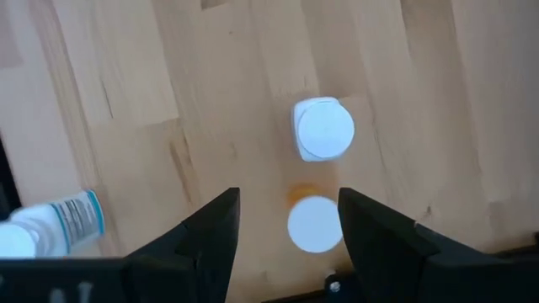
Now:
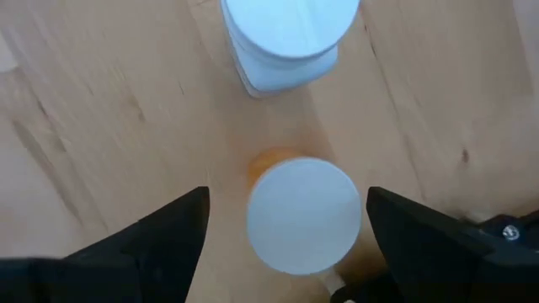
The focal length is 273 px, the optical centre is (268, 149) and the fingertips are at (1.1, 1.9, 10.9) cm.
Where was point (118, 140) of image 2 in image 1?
[220, 164]
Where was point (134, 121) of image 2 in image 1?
[230, 156]
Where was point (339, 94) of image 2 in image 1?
[351, 159]
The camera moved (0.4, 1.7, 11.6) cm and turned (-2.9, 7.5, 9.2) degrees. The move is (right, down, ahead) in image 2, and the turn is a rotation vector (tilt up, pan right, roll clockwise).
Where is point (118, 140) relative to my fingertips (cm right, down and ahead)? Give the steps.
Same point in image 1: (220, 164)
Lens distortion: small
With the camera's turn undone = (220, 164) rotated by (2.9, -7.5, -9.2) degrees = (184, 161)
Parallax in x = 184 - 118 = 66 px
Pixels from centre = 184 - 268 = -84 px
Depth = (focal length * move right - pixels from centre * move ahead) / parallax = (273 * 0.4 - (-84) * 11.6) / 66 = (109.2 - (-974.4)) / 66 = 1083.6 / 66 = 16.4 cm
Right of the camera = (x - centre x) * depth / focal length = (118 - 268) * 16.4 / 273 = -9.0 cm
Down from the camera = (y - centre y) * depth / focal length = (140 - 149) * 16.4 / 273 = -0.5 cm
From the fingertips = (right, down, depth) - fingertips = (-9.0, -0.5, 16.4) - (1.1, 1.9, 10.9) = (-10.1, -2.4, 5.5) cm
Is that point where the fingertips would close? no
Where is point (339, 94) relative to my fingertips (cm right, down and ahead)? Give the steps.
Same point in image 1: (351, 159)
Lens distortion: small
With the camera's turn undone = (351, 159) rotated by (2.9, -7.5, -9.2) degrees = (313, 135)
Parallax in y = 135 - 94 = 41 px
Pixels from centre = 135 - 149 = -14 px
Depth = (focal length * move down - pixels from centre * move ahead) / parallax = (273 * 1.7 - (-14) * 11.6) / 41 = (464.1 - (-162.4)) / 41 = 626.5 / 41 = 15.3 cm
Right of the camera = (x - centre x) * depth / focal length = (339 - 268) * 15.3 / 273 = 4.0 cm
Down from the camera = (y - centre y) * depth / focal length = (94 - 149) * 15.3 / 273 = -3.1 cm
From the fingertips = (right, down, depth) - fingertips = (4.0, -3.1, 15.3) - (1.1, 1.9, 10.9) = (2.9, -5.0, 4.4) cm
Is that point where the fingertips would close? no
